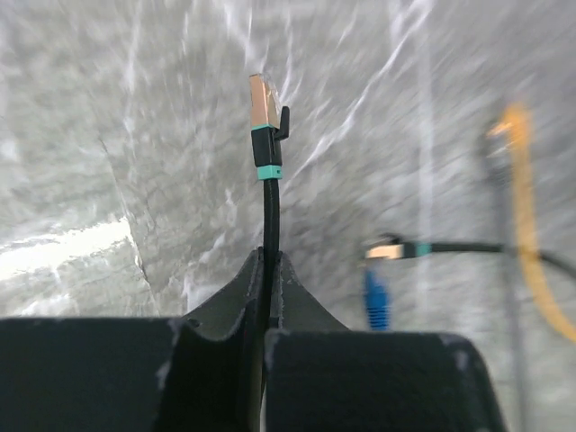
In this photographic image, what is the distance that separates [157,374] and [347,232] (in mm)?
187

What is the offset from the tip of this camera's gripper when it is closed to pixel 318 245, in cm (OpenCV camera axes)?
(2.4, -0.2, 5.6)

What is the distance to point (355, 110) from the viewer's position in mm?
220

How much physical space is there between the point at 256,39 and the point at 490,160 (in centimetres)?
18.2

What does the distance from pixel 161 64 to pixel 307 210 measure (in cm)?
11.2

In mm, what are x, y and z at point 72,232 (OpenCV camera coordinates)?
(-102, 7, 167)

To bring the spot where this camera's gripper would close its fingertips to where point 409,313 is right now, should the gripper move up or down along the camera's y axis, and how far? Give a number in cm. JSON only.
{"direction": "down", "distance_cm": 4.2}

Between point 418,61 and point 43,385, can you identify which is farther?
point 418,61

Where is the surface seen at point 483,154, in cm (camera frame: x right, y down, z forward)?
(14.1, -4.6, 25.0)

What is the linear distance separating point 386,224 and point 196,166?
119 millimetres

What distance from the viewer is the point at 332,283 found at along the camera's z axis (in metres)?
0.205

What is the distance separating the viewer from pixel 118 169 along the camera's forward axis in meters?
0.175

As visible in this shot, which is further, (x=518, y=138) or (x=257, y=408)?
(x=518, y=138)

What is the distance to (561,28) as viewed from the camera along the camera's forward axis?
0.287 m

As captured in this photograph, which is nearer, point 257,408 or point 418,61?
point 257,408

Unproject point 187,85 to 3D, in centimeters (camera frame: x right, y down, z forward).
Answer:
(-5.4, -7.2, 19.0)

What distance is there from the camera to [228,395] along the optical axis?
0.057m

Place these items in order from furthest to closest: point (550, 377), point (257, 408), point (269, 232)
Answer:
point (550, 377), point (269, 232), point (257, 408)

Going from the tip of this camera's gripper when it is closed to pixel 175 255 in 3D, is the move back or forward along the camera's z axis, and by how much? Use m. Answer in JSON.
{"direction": "forward", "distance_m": 0.031}

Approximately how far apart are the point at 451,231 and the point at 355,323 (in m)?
0.092

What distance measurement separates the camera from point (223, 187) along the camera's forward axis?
191mm

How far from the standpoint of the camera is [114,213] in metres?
0.173

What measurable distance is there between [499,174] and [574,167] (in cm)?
8.1

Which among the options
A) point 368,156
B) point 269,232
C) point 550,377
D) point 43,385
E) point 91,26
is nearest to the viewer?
point 43,385

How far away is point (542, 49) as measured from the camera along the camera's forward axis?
279mm

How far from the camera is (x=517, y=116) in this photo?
0.245m

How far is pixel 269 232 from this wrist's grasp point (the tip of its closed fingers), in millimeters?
13
